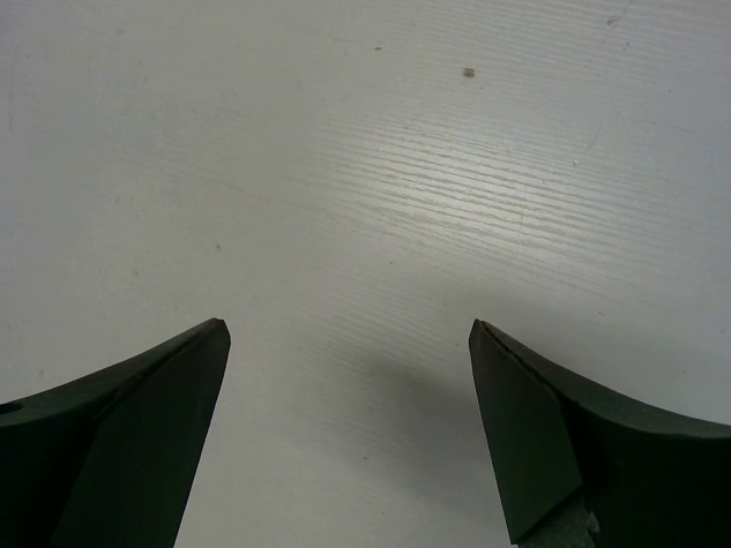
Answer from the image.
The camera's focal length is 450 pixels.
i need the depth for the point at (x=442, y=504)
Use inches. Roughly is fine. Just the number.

10

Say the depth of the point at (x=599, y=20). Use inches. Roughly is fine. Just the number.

9

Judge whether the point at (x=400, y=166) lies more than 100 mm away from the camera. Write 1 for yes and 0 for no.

1

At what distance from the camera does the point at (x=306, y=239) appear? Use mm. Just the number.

281

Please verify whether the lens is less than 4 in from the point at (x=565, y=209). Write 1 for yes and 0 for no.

0

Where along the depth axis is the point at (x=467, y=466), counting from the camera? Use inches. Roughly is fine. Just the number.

10

